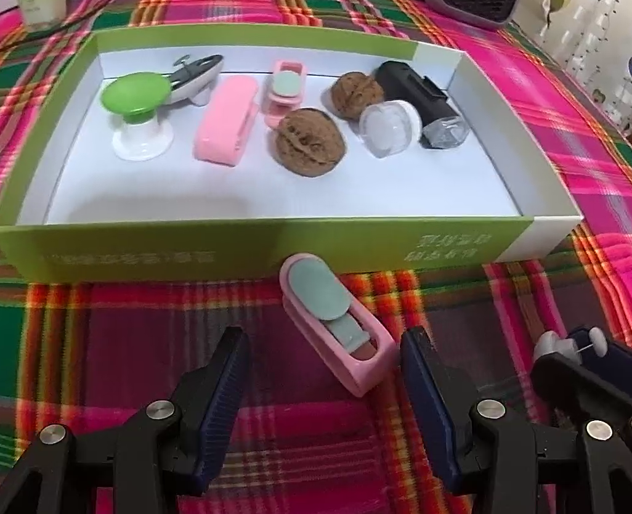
(1) Looking at this photo, what's the depth of the surface at <368, 448>?
(1) 0.173 m (2) 0.262 m (3) 0.075 m (4) 0.114 m
Solution: 4
(2) Which is at less depth: the surface at <613, 274> or the surface at <451, 242>?
(1) the surface at <613, 274> (2) the surface at <451, 242>
Solution: 2
(3) Compare the surface at <196, 196> with the surface at <554, 434>: which one is closer to the camera?
(1) the surface at <554, 434> (2) the surface at <196, 196>
Solution: 1
(4) Can you tell me whether the surface at <319, 191> or the surface at <365, 318> is closer to the camera?
(1) the surface at <365, 318> (2) the surface at <319, 191>
Solution: 1
